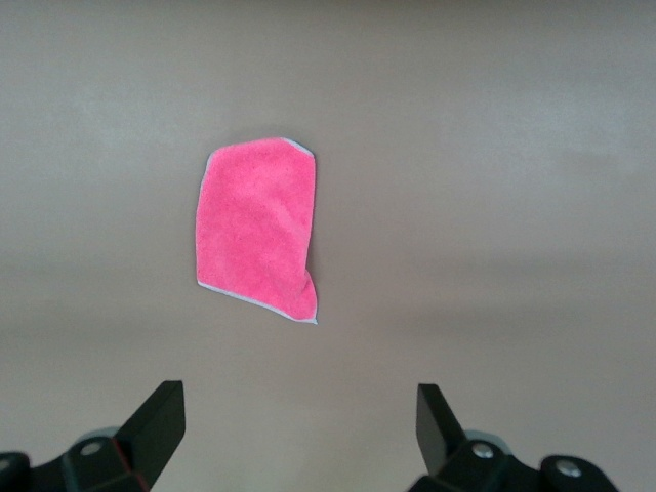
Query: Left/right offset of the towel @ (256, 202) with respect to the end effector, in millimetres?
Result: left: 89 millimeters
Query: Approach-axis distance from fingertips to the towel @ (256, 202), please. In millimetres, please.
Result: about 404 millimeters
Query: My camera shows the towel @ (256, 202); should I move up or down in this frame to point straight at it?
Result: up
